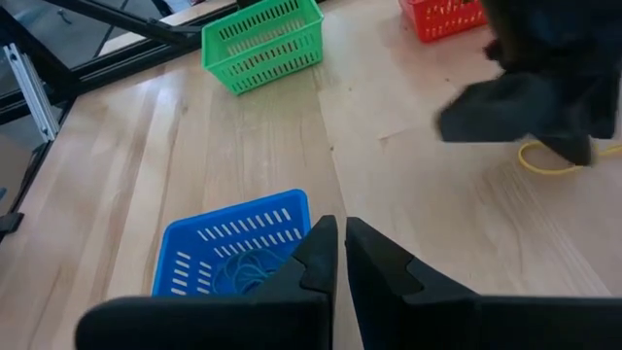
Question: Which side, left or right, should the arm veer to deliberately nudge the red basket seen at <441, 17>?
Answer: right

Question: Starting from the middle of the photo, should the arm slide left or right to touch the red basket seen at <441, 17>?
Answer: right

